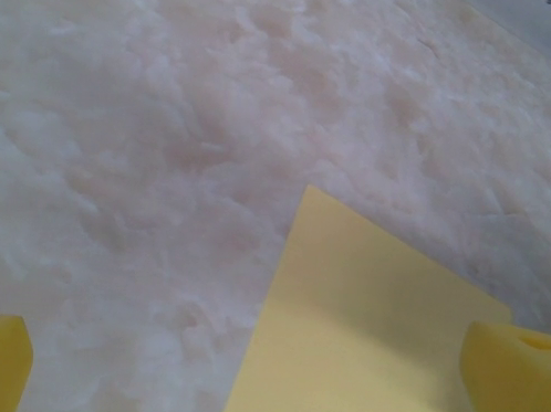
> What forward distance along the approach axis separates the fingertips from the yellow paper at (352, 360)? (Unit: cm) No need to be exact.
12 centimeters.
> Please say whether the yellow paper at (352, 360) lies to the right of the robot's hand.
Yes.
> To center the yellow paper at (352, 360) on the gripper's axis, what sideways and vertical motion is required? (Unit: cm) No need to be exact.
6 centimeters right, then 14 centimeters down.
